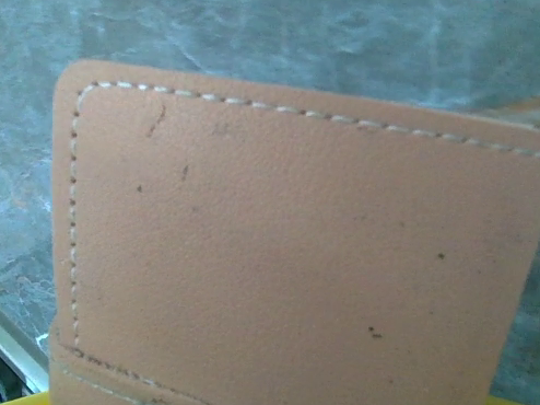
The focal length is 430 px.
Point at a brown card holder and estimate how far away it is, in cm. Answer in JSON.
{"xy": [291, 267], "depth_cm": 5.3}
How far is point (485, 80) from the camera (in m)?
0.074
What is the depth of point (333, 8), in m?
0.086
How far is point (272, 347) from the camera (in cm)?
5.6
